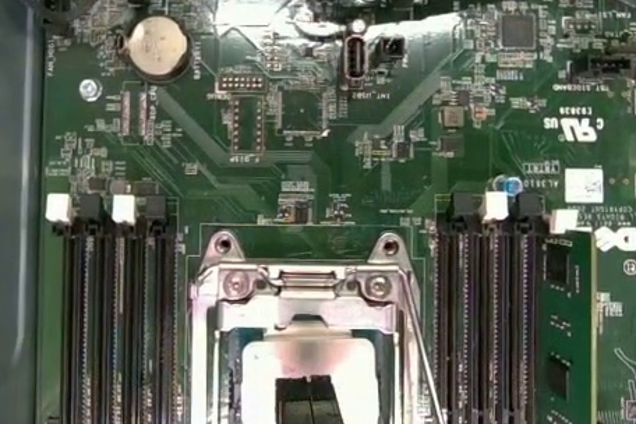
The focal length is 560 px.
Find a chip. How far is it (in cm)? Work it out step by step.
Position in the image: (518, 27)
Edge pixels: (501, 31), (536, 31)
Size in pixels = 536 − 501 = 35 px
Real size ≈ 1.2 cm
Depth = focal length × real size ÷ size in pixels = 560 × 1.2 ÷ 35 = 19.2 cm
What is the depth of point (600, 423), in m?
0.18
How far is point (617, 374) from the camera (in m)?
0.18
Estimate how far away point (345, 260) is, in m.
0.19
